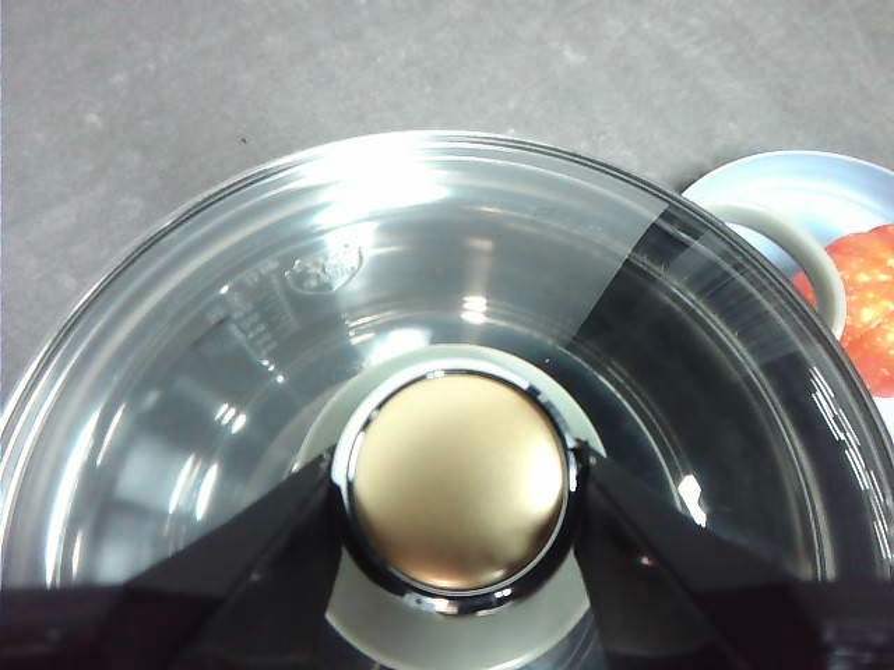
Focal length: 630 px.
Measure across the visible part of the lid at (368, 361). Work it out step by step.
Real size ≈ 21.9 cm
Endpoints: (38, 361), (844, 361)
Apparent size = 844 - 38 = 806 px
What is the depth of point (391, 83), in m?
0.39
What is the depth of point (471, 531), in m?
0.10
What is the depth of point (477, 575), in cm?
10.3
